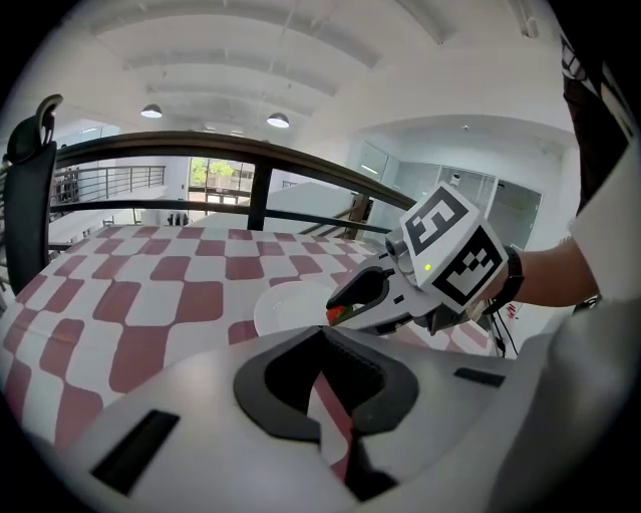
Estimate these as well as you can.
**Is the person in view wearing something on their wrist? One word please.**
Yes

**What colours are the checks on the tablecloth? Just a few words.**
Red and white

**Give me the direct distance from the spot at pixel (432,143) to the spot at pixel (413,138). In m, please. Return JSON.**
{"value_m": 0.35}

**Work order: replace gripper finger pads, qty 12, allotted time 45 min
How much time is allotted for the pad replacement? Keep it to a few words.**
45 min

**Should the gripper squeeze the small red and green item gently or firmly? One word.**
Gently

